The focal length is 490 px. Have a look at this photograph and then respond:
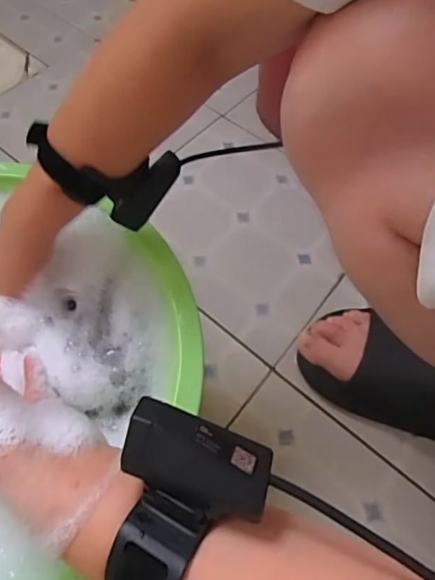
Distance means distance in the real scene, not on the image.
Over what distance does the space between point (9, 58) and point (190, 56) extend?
69.6 centimetres

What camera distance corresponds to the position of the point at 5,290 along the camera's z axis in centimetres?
41.8

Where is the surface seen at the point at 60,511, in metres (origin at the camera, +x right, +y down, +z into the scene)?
(-0.081, 0.111, 0.261)

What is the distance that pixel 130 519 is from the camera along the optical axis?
0.253 meters

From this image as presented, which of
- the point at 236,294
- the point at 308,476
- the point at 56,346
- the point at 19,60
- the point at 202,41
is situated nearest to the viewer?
the point at 202,41

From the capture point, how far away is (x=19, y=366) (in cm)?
41.0

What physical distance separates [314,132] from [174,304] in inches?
8.62

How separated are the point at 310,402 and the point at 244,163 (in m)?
0.356

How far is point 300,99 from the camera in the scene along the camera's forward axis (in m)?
0.235

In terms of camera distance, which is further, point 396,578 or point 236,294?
point 236,294

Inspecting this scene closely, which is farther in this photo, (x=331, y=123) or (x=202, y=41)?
(x=202, y=41)

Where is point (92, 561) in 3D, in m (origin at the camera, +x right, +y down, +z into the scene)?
(-0.062, 0.128, 0.252)

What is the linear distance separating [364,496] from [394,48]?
45.0 cm

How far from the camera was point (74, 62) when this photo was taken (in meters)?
0.783

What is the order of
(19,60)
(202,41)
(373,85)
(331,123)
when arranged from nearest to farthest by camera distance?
(373,85), (331,123), (202,41), (19,60)

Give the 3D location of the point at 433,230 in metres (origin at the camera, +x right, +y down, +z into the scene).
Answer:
(0.098, -0.029, 0.234)

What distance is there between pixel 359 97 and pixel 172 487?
0.658 ft

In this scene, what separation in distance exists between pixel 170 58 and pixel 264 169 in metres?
0.469

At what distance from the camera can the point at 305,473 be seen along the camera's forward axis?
0.530 metres

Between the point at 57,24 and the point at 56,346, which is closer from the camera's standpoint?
the point at 56,346

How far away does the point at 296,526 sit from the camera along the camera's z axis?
0.867 ft

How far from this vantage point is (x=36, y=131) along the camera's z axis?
0.342 meters

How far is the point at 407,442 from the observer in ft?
1.866
